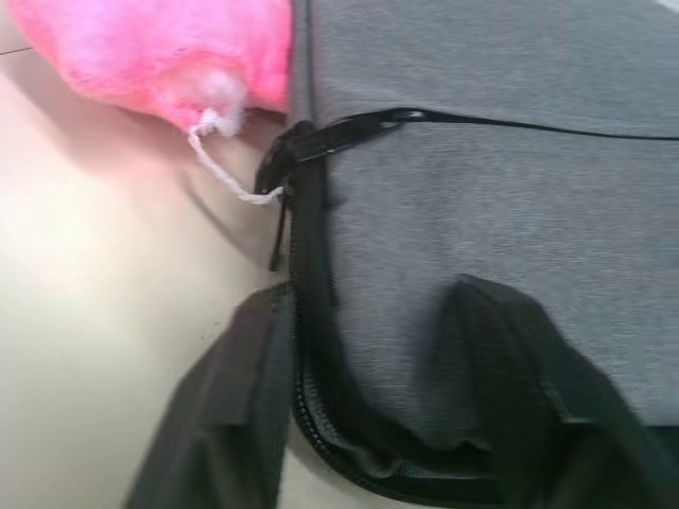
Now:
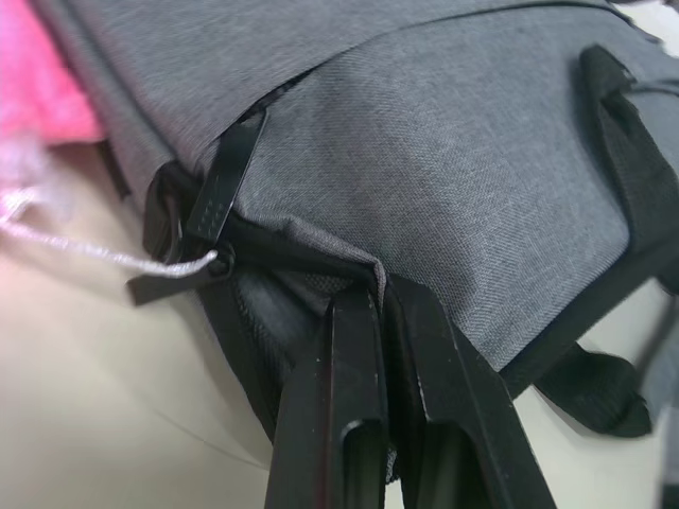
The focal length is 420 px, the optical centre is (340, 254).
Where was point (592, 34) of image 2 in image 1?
out of view
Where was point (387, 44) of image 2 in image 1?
moved
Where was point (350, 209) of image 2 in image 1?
moved
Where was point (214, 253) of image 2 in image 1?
moved
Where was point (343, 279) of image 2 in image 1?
moved
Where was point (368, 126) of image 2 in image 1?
moved
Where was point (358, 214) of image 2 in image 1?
moved
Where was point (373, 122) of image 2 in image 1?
moved
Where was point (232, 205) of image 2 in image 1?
moved
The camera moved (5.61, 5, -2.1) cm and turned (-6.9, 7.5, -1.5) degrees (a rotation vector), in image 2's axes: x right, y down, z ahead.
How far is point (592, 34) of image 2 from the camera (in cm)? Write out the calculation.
In image 1: out of view, so can't triangulate
Depth by eye: about 15.2 cm
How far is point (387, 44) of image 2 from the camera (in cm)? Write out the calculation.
In image 1: it moved, so can't triangulate
Depth by eye: about 10.8 cm
